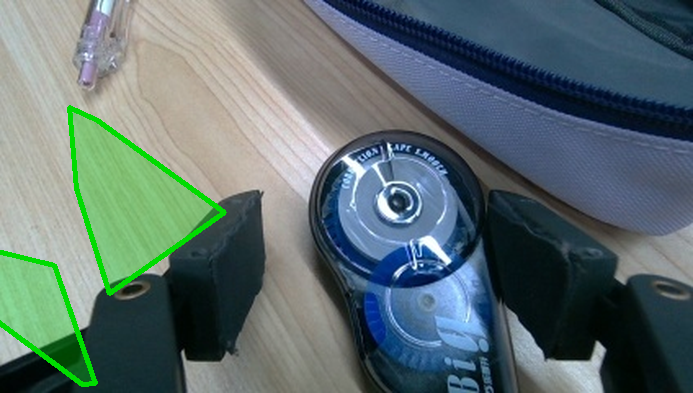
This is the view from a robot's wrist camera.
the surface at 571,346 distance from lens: 7cm
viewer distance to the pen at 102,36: 14cm
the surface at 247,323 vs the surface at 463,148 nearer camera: the surface at 247,323
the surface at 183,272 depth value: 6cm
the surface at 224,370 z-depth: 10cm
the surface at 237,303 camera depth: 7cm
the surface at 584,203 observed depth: 9cm
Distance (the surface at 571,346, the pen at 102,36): 19cm
